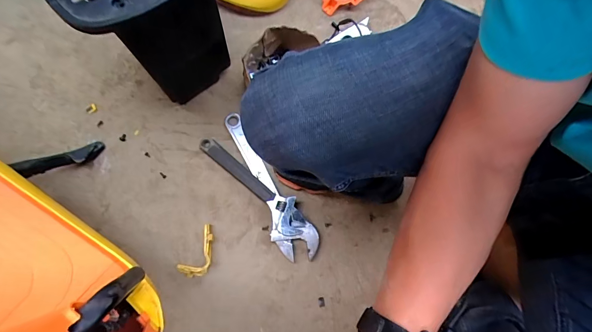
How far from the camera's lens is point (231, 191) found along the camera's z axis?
697 millimetres

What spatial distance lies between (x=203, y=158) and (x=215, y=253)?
0.683 ft

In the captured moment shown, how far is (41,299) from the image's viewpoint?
41.4 centimetres

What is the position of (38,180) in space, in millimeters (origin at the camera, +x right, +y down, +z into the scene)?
(-544, 30, 678)

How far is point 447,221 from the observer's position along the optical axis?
27.8cm

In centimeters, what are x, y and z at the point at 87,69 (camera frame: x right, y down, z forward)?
(-50.4, -23.3, 77.6)

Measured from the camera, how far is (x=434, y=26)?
292 mm

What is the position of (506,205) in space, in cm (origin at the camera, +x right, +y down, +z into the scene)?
(18.5, 3.5, 28.2)

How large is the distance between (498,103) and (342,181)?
0.460 ft

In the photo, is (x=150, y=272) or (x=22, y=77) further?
(x=22, y=77)

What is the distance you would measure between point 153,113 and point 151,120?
0.059 feet

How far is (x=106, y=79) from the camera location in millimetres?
769

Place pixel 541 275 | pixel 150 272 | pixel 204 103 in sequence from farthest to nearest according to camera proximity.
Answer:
pixel 204 103 > pixel 150 272 > pixel 541 275

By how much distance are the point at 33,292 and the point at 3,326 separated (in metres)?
0.043

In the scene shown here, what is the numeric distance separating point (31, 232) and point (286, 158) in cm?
40.7

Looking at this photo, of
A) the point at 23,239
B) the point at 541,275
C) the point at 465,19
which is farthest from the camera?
the point at 23,239

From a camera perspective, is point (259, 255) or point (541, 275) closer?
point (541, 275)

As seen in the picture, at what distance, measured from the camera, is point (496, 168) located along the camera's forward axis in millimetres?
274

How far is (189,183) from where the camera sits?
0.703m

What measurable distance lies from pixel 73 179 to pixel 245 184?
0.370 metres

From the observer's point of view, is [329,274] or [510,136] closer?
[510,136]

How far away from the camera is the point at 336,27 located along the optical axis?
0.797 metres

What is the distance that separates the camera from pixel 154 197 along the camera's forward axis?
2.270 ft
